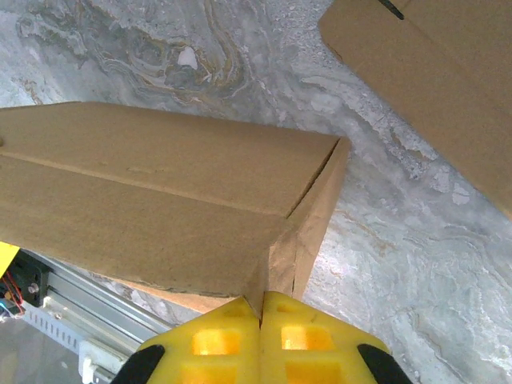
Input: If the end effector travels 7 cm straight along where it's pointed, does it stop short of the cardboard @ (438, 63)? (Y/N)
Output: Y.
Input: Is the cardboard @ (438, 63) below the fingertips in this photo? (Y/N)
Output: N.
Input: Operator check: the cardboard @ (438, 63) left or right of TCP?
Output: Right.
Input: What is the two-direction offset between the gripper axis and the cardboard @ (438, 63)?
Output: 12.5 cm to the right; 6.1 cm up.
